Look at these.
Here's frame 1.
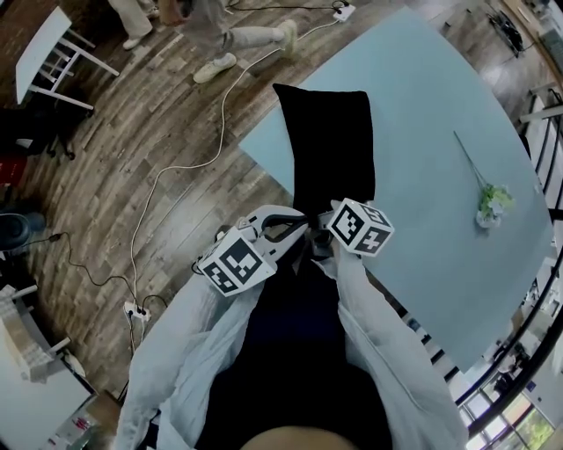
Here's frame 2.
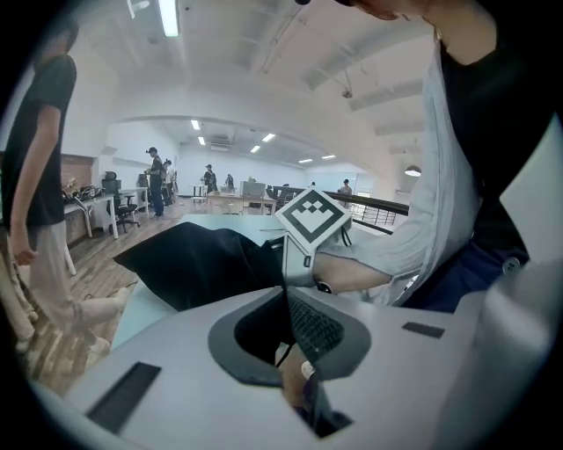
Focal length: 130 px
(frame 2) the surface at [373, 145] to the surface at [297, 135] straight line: 3.20 m
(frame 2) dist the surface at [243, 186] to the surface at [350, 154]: 3.27 m
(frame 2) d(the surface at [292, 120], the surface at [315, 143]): 0.74 m
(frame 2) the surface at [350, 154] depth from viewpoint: 3.39 m
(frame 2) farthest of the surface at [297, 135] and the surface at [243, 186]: the surface at [297, 135]
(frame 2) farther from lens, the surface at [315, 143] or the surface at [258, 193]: the surface at [315, 143]
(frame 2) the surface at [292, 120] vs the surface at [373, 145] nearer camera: the surface at [292, 120]
